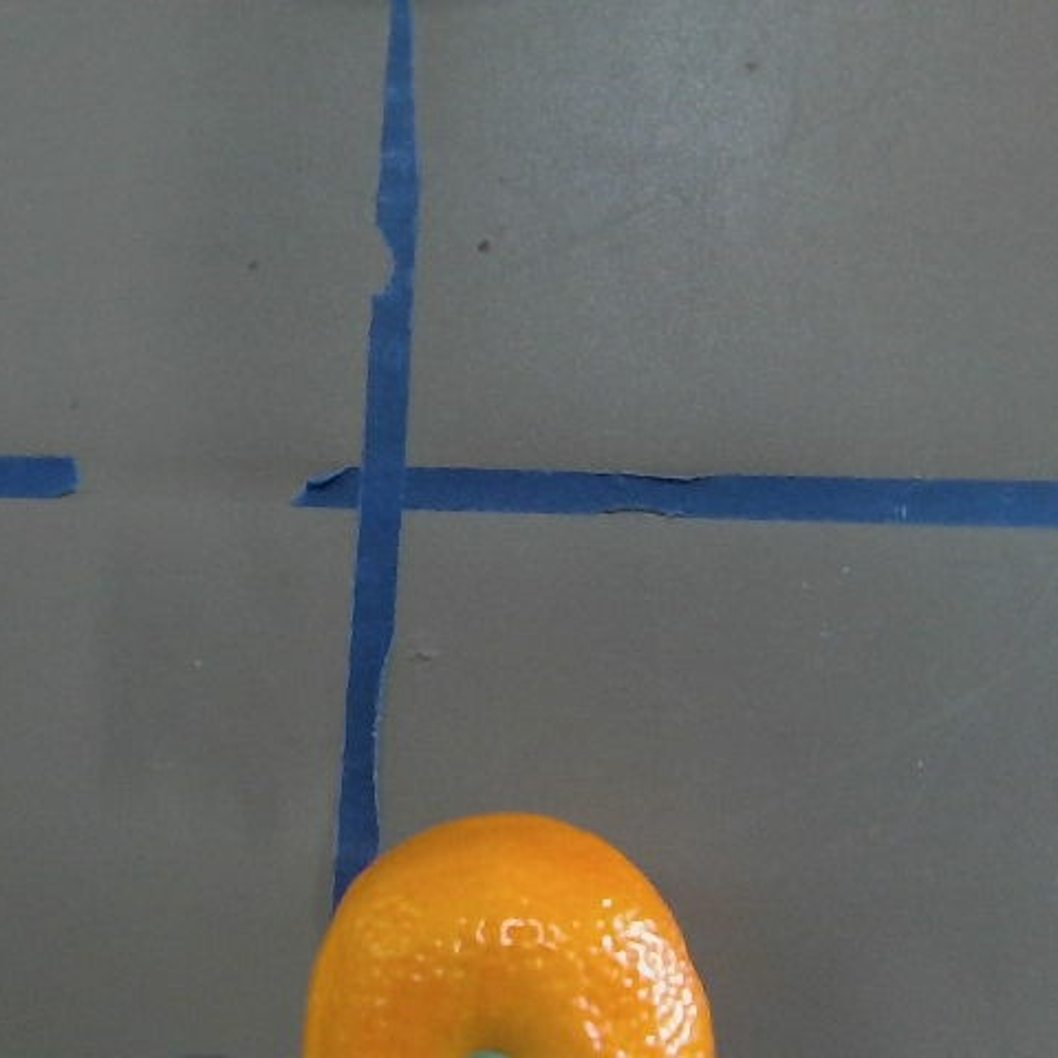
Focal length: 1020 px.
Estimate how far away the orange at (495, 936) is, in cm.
18.4
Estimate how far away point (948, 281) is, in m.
0.228
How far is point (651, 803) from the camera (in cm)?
22.0
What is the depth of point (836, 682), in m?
0.220
